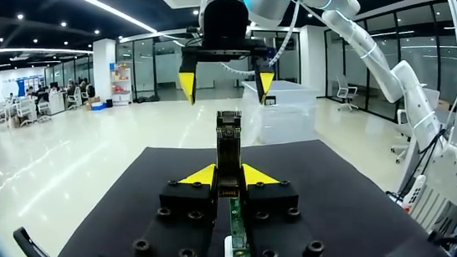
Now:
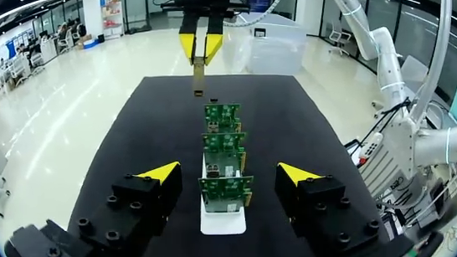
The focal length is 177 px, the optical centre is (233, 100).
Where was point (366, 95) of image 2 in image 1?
[382, 144]
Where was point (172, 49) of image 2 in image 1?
[180, 121]
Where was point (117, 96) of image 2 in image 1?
[122, 164]
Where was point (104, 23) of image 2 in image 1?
[112, 87]
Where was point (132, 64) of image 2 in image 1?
[139, 134]
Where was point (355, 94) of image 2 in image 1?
[372, 145]
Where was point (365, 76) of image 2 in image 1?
[376, 125]
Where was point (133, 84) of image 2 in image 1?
[139, 154]
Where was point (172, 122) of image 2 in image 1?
hidden
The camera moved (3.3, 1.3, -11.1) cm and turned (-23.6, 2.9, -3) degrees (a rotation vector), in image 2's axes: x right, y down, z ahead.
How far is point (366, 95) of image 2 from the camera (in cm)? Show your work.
Match in image 1: (382, 144)
Lens distortion: too large to triangulate
Estimated depth ≈ 227.8 cm
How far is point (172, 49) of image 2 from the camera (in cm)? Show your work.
Match in image 1: (180, 121)
Lens distortion: too large to triangulate
Estimated depth ≈ 339.6 cm
